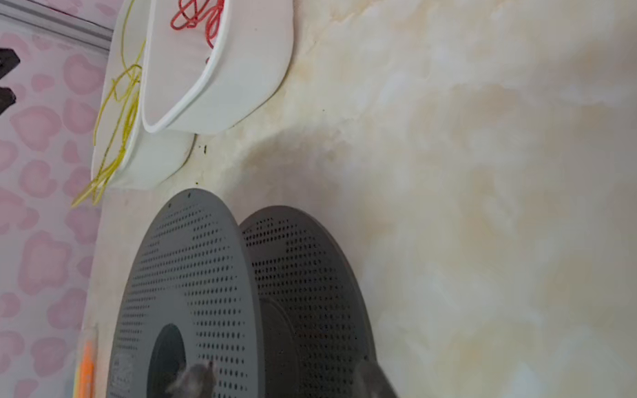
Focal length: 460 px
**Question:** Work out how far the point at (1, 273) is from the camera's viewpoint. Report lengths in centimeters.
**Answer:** Close to 69.4cm.

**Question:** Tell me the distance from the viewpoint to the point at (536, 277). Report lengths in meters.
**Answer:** Roughly 0.181m from the viewpoint.

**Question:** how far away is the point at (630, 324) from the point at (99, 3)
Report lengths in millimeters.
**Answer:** Somewhere around 808mm.

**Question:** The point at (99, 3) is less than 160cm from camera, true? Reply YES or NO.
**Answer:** YES

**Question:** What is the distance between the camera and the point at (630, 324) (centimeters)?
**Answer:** Around 15.8cm.

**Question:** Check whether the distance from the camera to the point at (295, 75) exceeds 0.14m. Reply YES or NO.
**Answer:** YES

